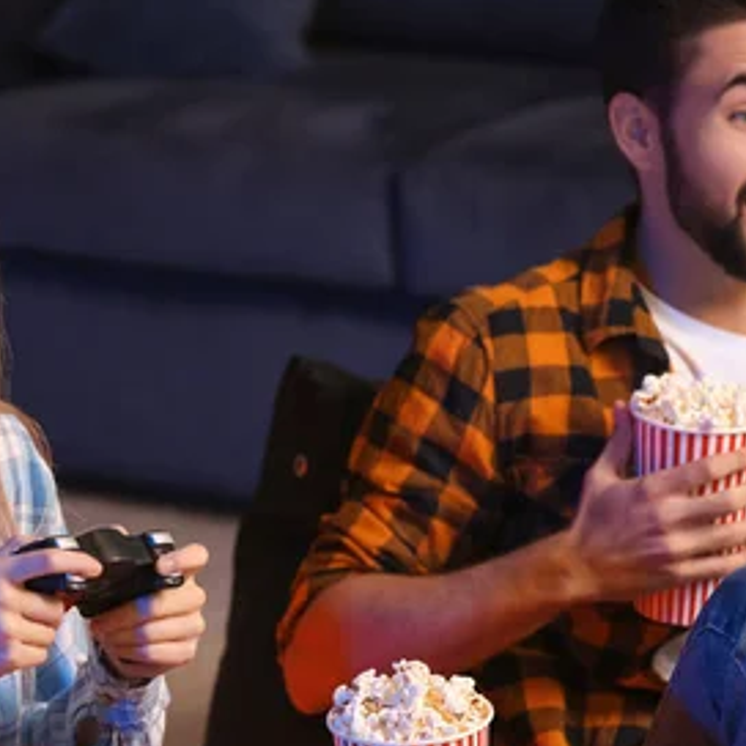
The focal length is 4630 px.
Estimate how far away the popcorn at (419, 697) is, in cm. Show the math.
Edge pixels: (326, 713), (493, 713)
Physical size ≈ 10.9 cm
Size in the image = 493 - 326 = 167 px
Depth = focal length × physical size / size in the image = 4630 × 10.9 / 167 = 302.2 cm
